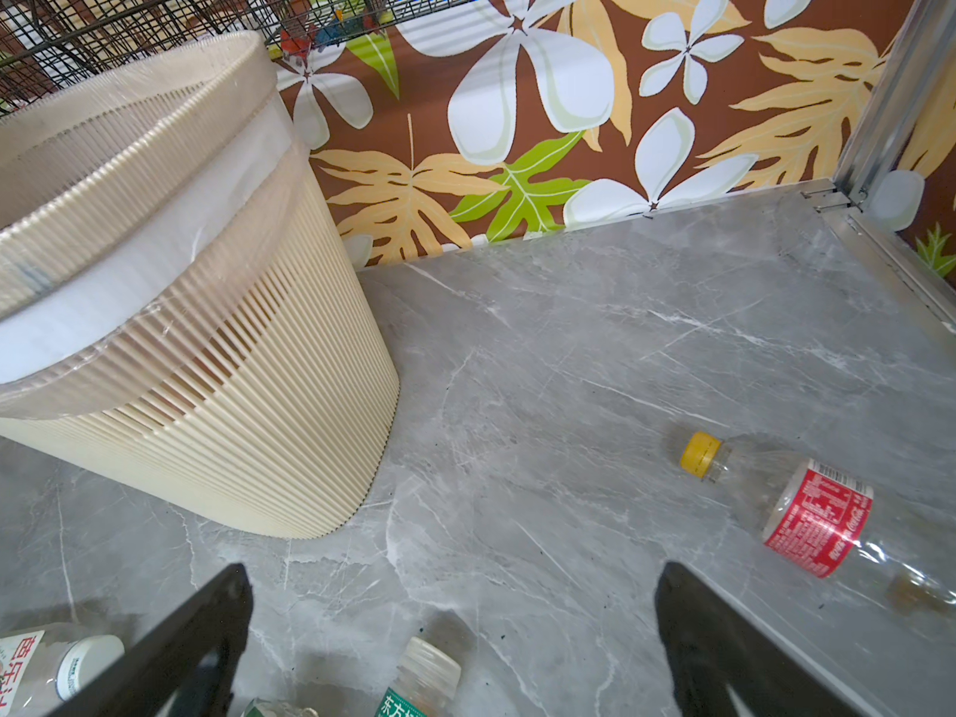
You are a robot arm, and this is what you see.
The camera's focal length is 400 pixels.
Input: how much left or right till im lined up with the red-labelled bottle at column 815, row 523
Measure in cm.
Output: right by 21.4cm
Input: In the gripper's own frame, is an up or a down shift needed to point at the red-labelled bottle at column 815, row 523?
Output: down
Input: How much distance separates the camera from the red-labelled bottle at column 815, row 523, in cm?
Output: 23.5cm
